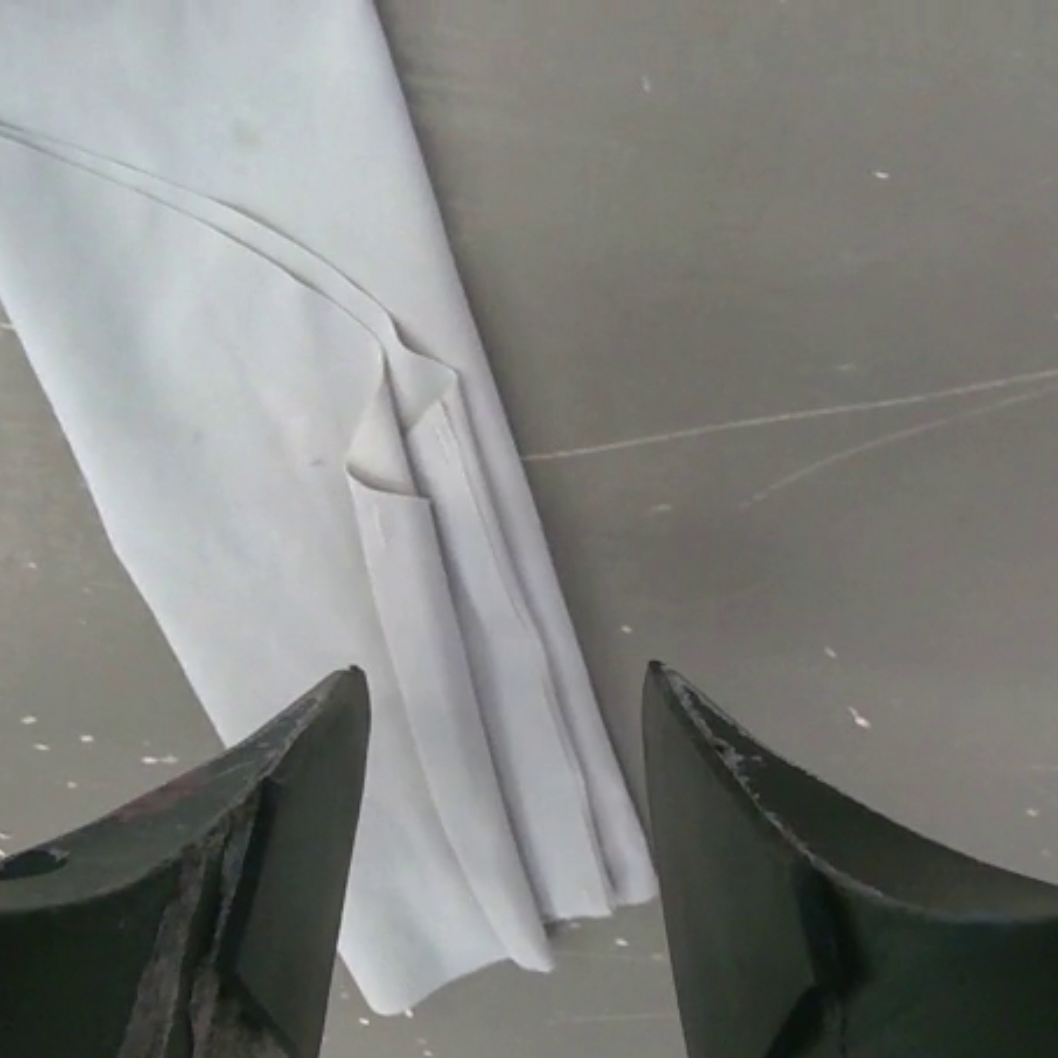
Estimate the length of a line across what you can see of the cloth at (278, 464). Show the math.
Real size ≈ 8.4 cm
Edge pixels: (114, 547), (483, 362)
Apparent size = √((483 − 114)² + (547 − 362)²) = 413 px
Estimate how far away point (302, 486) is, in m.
0.187
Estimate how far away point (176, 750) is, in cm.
20.4
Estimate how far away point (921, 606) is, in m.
0.205
